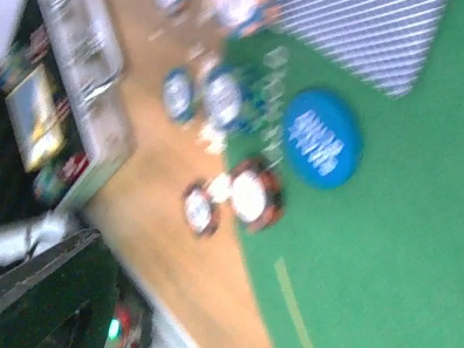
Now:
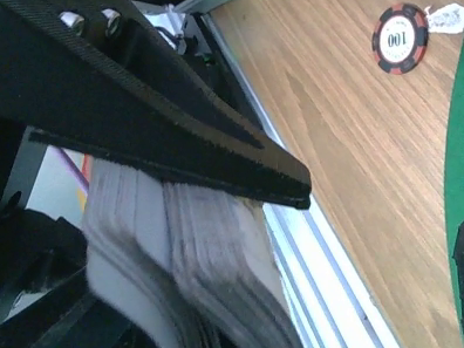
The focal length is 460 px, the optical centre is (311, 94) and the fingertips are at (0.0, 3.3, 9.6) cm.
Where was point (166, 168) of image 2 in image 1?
out of view
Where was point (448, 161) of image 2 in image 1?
[258, 298]
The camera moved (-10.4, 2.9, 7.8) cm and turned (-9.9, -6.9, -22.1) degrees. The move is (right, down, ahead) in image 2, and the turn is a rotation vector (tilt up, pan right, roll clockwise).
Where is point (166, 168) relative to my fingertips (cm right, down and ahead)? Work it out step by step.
Match in image 1: out of view, so can't triangulate
Estimated depth ~ 9.1 cm
Right of the camera = (x - centre x) * depth / focal length = (166 - 311) * 9.1 / 460 = -2.9 cm
Down from the camera = (y - centre y) * depth / focal length = (168 - 94) * 9.1 / 460 = 1.5 cm
Offset = (right, down, depth) - fingertips = (-2.9, 1.5, 9.1) - (0.0, 3.3, 9.6) = (-2.9, -1.8, -0.5) cm
Is that point where the fingertips would close? no
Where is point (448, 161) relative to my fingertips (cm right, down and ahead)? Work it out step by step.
Match in image 1: (258, 298)
Lens distortion: small
With the camera's turn undone = (258, 298) rotated by (9.9, 6.9, 22.1) degrees = (261, 187)
Disparity in x = 261 - 448 = -187 px
Pixels from centre = 261 - 311 = -50 px
Depth = (focal length * move right - pixels from centre * move ahead) / disparity = (460 * (-10.4) - (-50) * 7.8) / (-187) = (-4784 - (-390)) / (-187) = -4394 / (-187) = 23.5 cm
Right of the camera = (x - centre x) * depth / focal length = (448 - 311) * 23.5 / 460 = 7.0 cm
Down from the camera = (y - centre y) * depth / focal length = (161 - 94) * 23.5 / 460 = 3.4 cm
Offset = (right, down, depth) - fingertips = (7.0, 3.4, 23.5) - (0.0, 3.3, 9.6) = (7.0, 0.1, 13.9) cm
Is that point where the fingertips would close? no
